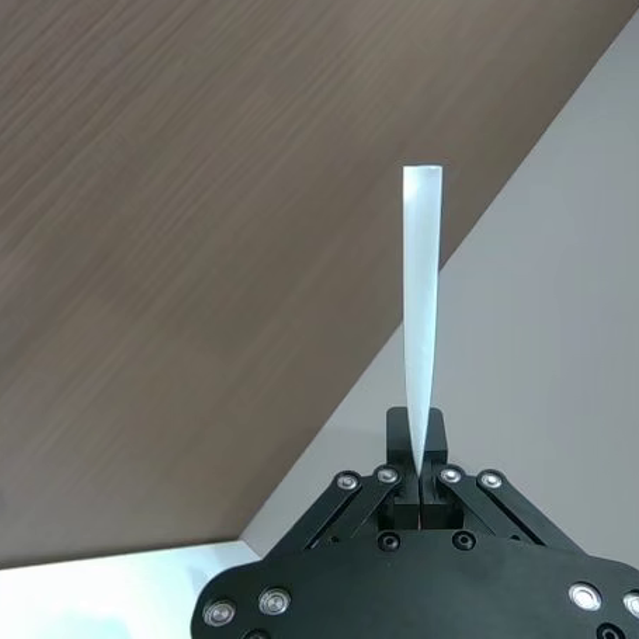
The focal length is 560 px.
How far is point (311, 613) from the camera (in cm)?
10.2
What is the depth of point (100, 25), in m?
0.24
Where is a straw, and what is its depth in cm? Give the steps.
Location: (423, 304)
Edge pixels: (423, 166), (423, 451)
Size in pixels = 451 - 166 = 285 px
Physical size: about 8.0 cm
Depth = focal length * physical size / size in pixels = 560 * 8.0 / 285 = 15.7 cm
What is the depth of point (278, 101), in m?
0.35
